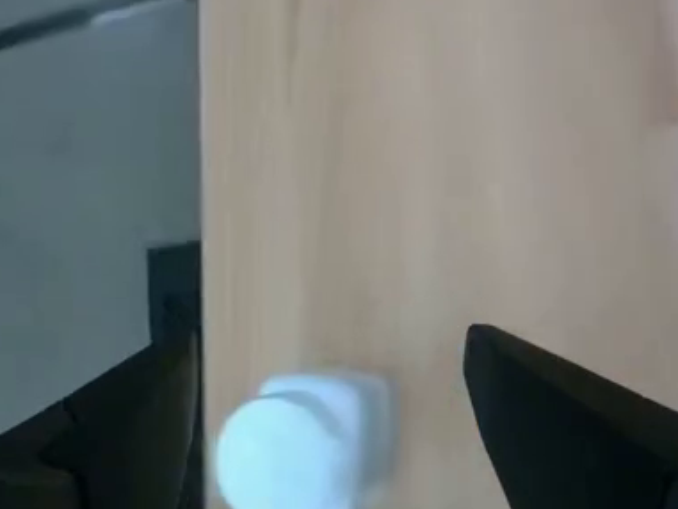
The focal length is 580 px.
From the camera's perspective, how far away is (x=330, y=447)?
0.170 metres

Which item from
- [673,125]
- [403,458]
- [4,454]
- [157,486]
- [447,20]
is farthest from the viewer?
[673,125]

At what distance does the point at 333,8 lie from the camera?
277 millimetres

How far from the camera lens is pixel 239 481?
171 mm

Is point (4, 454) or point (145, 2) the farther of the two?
point (145, 2)

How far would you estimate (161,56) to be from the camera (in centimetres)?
152.9

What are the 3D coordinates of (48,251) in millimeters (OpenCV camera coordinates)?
(-841, -8, 1588)

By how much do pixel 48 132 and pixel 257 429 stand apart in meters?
1.741

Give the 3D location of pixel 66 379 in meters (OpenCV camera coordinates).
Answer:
(-0.753, 0.347, 1.521)

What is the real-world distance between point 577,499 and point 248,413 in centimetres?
11.6

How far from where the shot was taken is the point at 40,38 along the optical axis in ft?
5.568

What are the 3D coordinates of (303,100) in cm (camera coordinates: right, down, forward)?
(-1.8, -7.3, 27.5)

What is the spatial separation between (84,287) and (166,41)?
0.712 m

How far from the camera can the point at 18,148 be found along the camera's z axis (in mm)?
1672

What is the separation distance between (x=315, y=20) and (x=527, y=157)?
120mm

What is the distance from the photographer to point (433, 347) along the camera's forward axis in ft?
0.793

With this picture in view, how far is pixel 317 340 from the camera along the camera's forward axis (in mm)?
256

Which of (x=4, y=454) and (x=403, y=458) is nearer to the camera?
(x=4, y=454)

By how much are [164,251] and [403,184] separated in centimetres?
54.9

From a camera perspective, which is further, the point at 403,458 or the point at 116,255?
the point at 116,255

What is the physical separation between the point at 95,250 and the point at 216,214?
139.3cm

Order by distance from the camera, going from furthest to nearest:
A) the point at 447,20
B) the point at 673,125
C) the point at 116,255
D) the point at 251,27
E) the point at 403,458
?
the point at 116,255 → the point at 673,125 → the point at 251,27 → the point at 447,20 → the point at 403,458

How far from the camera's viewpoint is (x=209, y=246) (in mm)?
279
